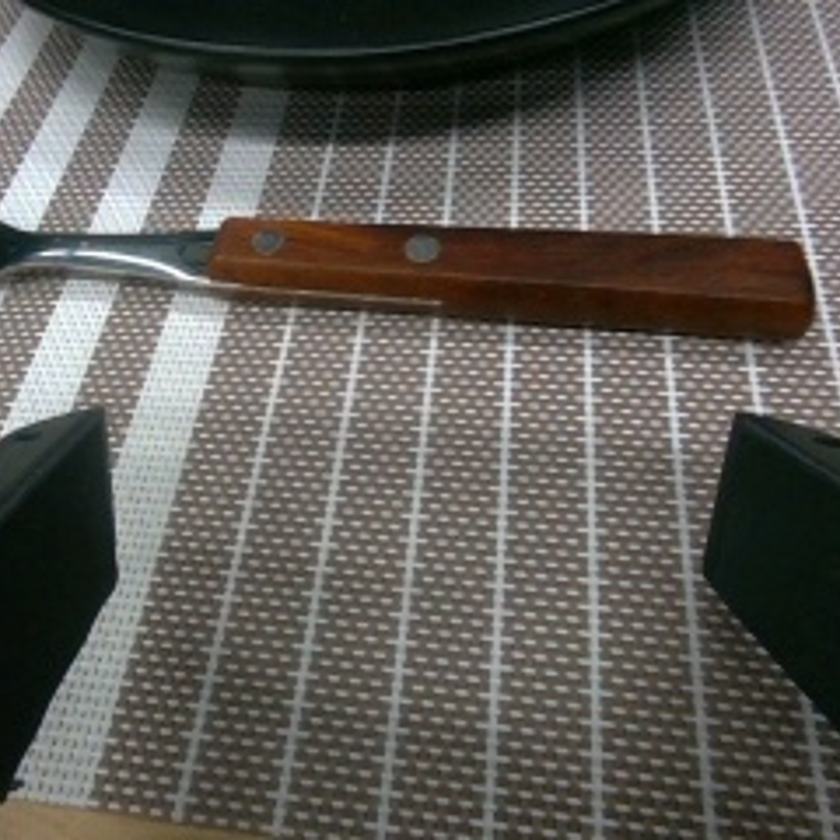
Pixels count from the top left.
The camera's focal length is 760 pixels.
Give the depth of the striped placemat relative to the camera. Answer in inches. No need to be exact.
Answer:
4 inches
So how long's the wooden handle? Answer in inches. No need to be exact.
Answer:
4 inches
please estimate depth for the black plate
Answer in inches. No need to be exact.
Answer:
5 inches
what's the real distance the fork near (719, 288) to the black plate near (271, 43)
Answer in inches. No need to be exact.
Answer:
3 inches
Please report the distance between the lens and the wooden handle. Answer in inches. No need to be exact.
Answer:
5 inches
